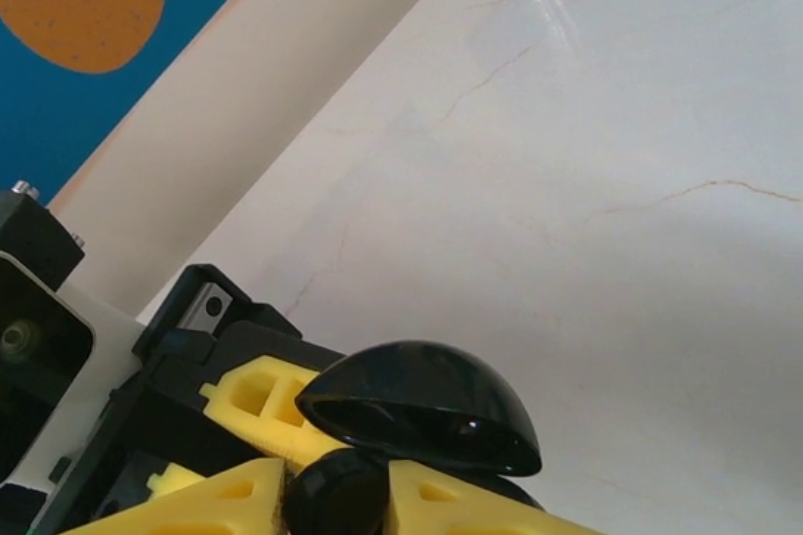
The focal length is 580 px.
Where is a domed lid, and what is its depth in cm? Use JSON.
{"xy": [423, 401], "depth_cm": 9.2}
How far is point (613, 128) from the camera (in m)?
0.357
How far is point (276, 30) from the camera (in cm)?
63.4
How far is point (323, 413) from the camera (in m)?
0.108
